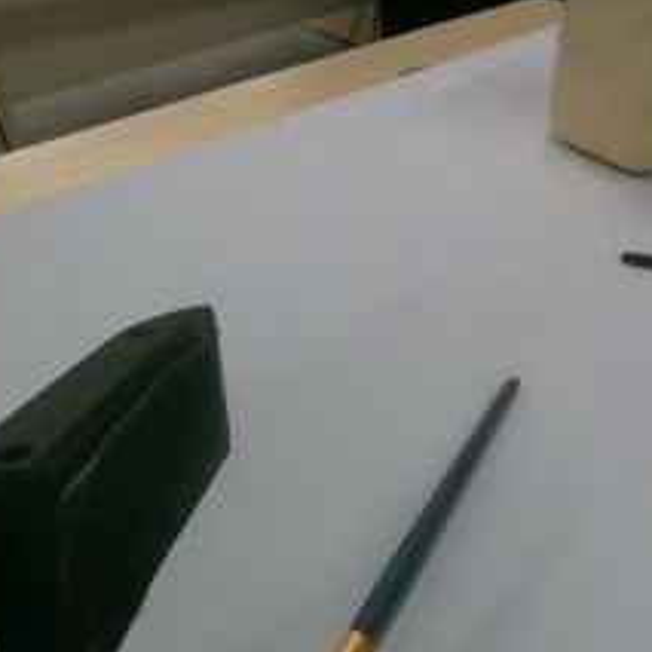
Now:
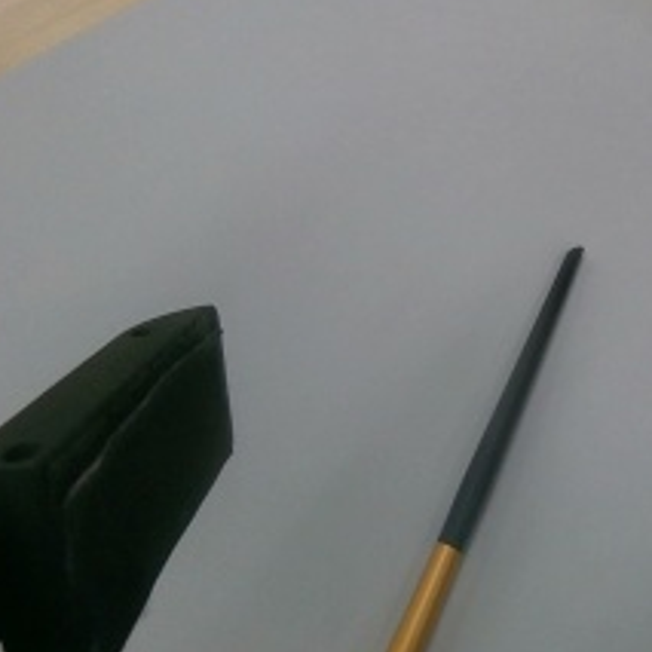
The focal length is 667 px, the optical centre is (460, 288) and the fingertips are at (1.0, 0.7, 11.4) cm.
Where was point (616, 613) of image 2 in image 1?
out of view
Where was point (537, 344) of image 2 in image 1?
[469, 456]
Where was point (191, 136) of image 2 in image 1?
[181, 262]
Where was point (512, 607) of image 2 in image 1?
out of view
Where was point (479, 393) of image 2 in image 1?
[410, 496]
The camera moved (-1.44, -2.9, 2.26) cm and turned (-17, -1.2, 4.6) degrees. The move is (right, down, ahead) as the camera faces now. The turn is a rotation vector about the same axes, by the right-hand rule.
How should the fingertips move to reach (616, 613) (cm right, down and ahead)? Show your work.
Match in image 1: out of view, so can't triangulate
Estimated depth ≈ 17.0 cm
Right of the camera = (x - centre x) * depth / focal length = (616 - 460) * 17.0 / 667 = 4.0 cm
Down from the camera = (y - centre y) * depth / focal length = (613 - 288) * 17.0 / 667 = 8.3 cm
From the fingertips = (right, down, depth) - fingertips = (4.0, 8.3, 17.0) - (1.0, 0.7, 11.4) = (3.0, 7.6, 5.6) cm
Would the fingertips close on that exact spot? no
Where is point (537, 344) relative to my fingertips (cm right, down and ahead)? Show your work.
Match in image 1: (469, 456)
Lens distortion: small
Corrected for the turn = (469, 456) rotated by (17, 1.2, -4.6) degrees = (488, 253)
Disparity in y = 253 - 344 = -91 px
Pixels from centre = 253 - 288 = -35 px
Depth = (focal length * move down - pixels from centre * move ahead) / disparity = (667 * (-2.9) - (-35) * 2.26) / (-91) = (-1934.3 - (-79.1)) / (-91) = -1855.2 / (-91) = 20.4 cm
Right of the camera = (x - centre x) * depth / focal length = (537 - 460) * 20.4 / 667 = 2.4 cm
Down from the camera = (y - centre y) * depth / focal length = (344 - 288) * 20.4 / 667 = 1.7 cm
From the fingertips = (right, down, depth) - fingertips = (2.4, 1.7, 20.4) - (1.0, 0.7, 11.4) = (1.4, 1.0, 9.0) cm
Would the fingertips close on that exact spot? no
